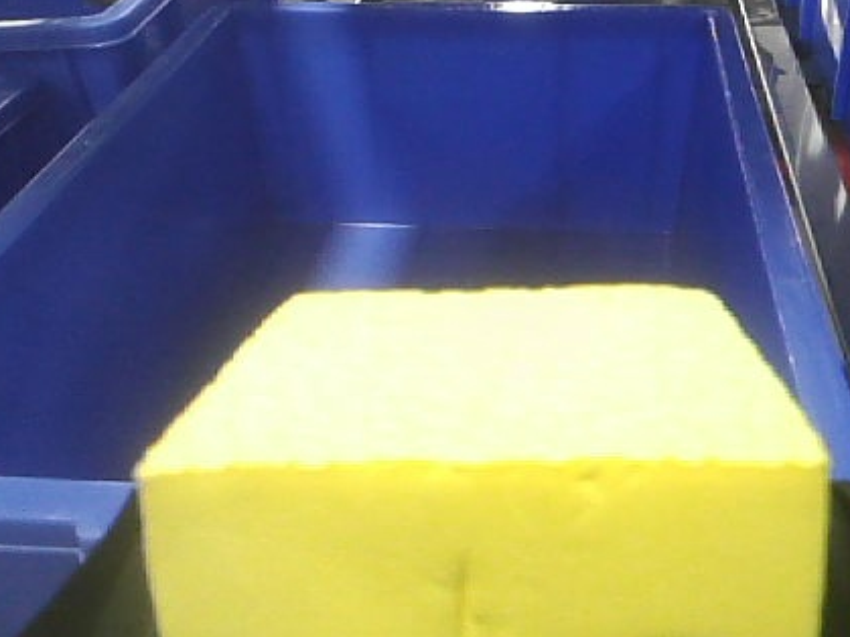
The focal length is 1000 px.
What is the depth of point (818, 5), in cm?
97.4
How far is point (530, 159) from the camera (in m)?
0.727
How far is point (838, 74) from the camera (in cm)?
85.0
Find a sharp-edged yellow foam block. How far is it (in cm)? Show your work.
Location: (485, 546)
Endpoints: (147, 543), (824, 543)
Size in the image = 824 - 147 = 677 px
Real size ~ 5.3 cm
Depth = focal length * real size / size in the image = 1000 * 5.3 / 677 = 7.8 cm
